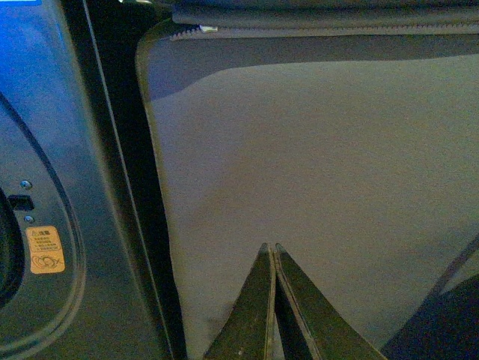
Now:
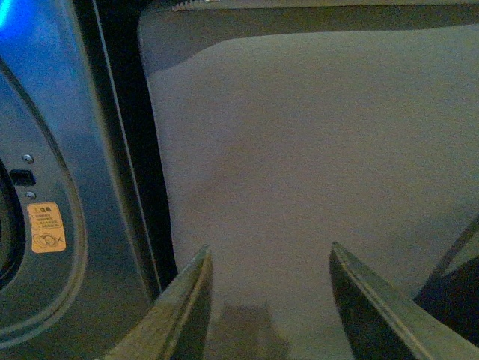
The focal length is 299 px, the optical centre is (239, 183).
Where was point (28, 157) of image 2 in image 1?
[27, 183]
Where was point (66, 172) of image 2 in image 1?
[65, 197]
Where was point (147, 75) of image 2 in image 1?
[145, 102]
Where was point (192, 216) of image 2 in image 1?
[191, 236]
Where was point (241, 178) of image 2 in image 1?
[240, 200]
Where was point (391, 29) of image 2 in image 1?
[390, 58]
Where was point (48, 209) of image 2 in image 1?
[46, 232]
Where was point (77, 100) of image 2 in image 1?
[75, 129]
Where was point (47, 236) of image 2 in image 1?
[46, 258]
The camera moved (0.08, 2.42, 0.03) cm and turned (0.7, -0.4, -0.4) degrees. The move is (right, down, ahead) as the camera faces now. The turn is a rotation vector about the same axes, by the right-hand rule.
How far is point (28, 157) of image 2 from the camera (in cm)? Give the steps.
Match in image 1: (27, 183)
Lens distortion: small
Corrected for the turn = (27, 183) rotated by (-0.7, 0.4, 0.4) degrees = (30, 185)
Shift in y = 185 - 157 = 28 px
Pixels from centre = 185 - 183 = 2 px
Depth = (focal length * move down - pixels from centre * move ahead) / shift = (299 * 2.42 - 2 * 0.03) / 28 = (723.58 - 0.06) / 28 = 723.52 / 28 = 25.8 cm
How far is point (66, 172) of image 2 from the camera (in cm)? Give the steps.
Match in image 1: (65, 197)
Lens distortion: small
Corrected for the turn = (65, 197) rotated by (-0.7, 0.4, 0.4) degrees = (68, 199)
Shift in y = 199 - 172 = 27 px
Pixels from centre = 199 - 183 = 16 px
Depth = (focal length * move down - pixels from centre * move ahead) / shift = (299 * 2.42 - 16 * 0.03) / 27 = (723.58 - 0.48) / 27 = 723.1 / 27 = 26.8 cm
